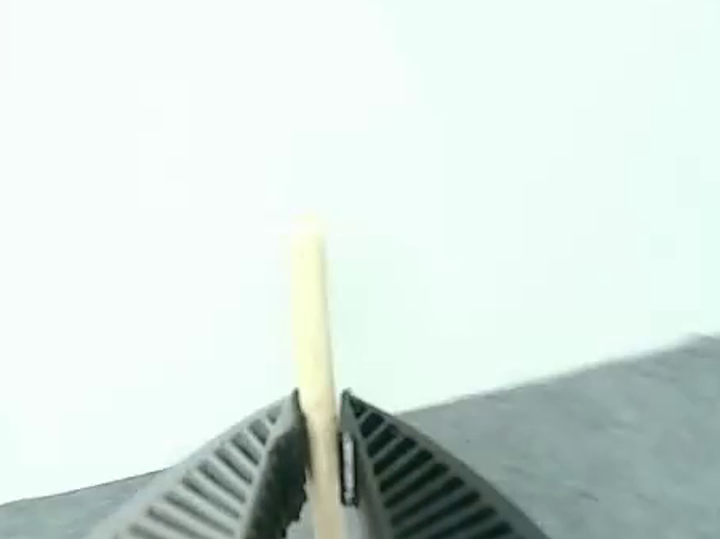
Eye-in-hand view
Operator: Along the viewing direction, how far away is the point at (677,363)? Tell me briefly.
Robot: It's roughly 510 millimetres from the lens.
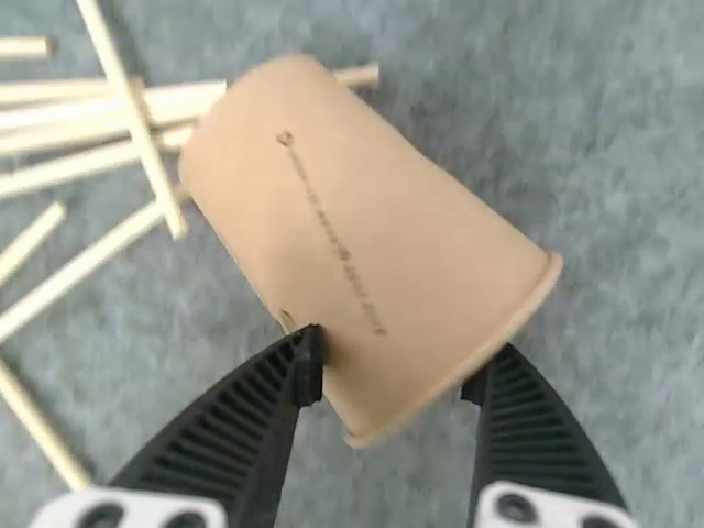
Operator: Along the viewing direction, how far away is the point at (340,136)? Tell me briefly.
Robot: It's roughly 139 millimetres from the lens.
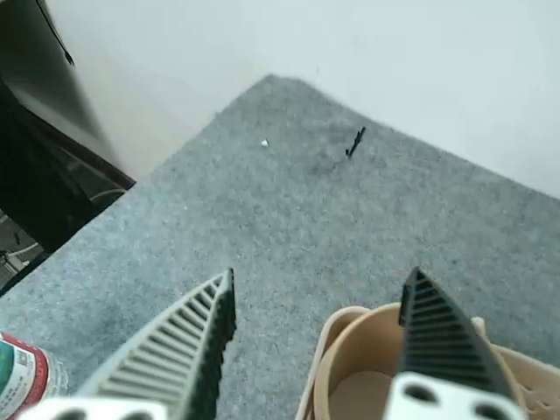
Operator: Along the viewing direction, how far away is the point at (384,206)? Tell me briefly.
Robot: It's roughly 386 millimetres from the lens.
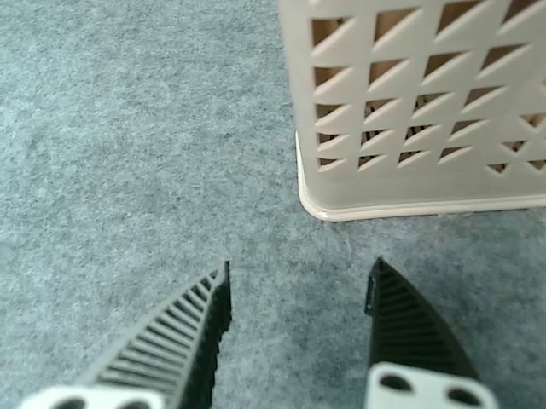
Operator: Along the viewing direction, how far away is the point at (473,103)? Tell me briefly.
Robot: It's roughly 118 millimetres from the lens.
